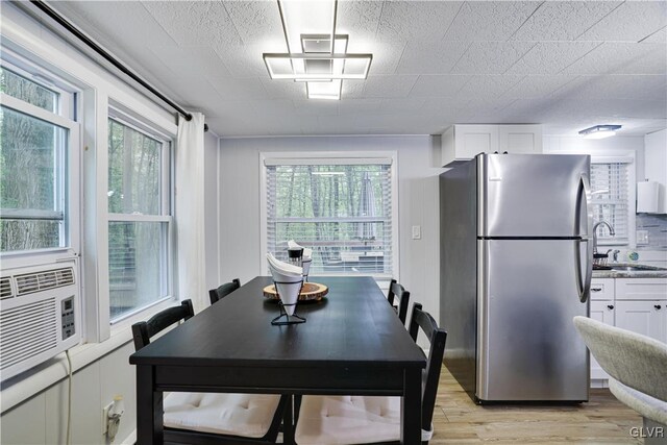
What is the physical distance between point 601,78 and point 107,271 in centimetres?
305

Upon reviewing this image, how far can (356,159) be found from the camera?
11.3ft

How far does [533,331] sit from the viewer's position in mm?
2400

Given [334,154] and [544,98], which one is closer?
[544,98]

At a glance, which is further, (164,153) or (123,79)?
(164,153)

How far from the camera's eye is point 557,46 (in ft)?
5.55

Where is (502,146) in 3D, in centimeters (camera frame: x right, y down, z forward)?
(151, -68, 301)

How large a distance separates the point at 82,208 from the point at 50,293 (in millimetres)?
507

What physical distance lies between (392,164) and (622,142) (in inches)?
91.0

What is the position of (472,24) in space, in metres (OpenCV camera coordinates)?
(0.62, -0.88, 1.50)

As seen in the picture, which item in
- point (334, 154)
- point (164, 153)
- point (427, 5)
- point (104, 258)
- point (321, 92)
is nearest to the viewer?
point (427, 5)

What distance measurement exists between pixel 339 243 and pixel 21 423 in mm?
2622

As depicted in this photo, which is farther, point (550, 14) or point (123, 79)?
point (123, 79)

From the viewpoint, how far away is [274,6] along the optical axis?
1.39m

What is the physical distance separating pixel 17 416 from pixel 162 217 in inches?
55.8

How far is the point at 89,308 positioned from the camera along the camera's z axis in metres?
1.65

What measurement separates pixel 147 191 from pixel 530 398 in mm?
3092

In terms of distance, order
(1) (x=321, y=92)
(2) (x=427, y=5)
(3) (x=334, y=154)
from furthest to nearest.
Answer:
(3) (x=334, y=154) > (1) (x=321, y=92) > (2) (x=427, y=5)

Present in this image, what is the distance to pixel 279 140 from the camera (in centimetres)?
347

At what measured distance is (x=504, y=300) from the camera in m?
2.40

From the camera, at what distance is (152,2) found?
1356 mm

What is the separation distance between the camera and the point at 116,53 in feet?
5.75

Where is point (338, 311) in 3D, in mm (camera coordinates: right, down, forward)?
(21, 395, 1508)
